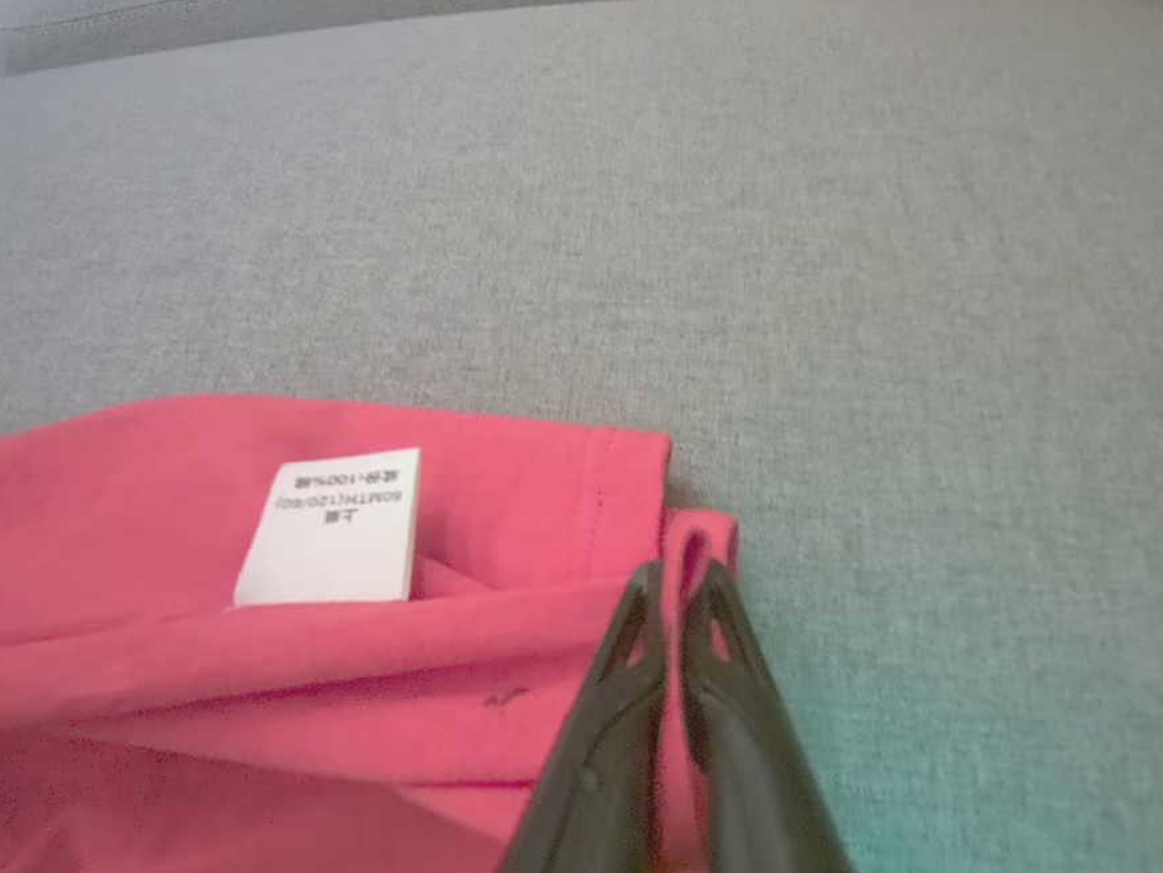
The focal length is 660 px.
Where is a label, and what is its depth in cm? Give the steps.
Location: (336, 526)
Edges: (258, 528), (415, 524)
Apparent size = sqrt((415 - 258)^2 + (528 - 524)^2) = 157 px
True size: about 2.8 cm
Depth = focal length * true size / apparent size = 660 * 2.8 / 157 = 11.8 cm
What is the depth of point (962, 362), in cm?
16.9
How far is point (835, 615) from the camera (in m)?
0.142
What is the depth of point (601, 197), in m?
0.203
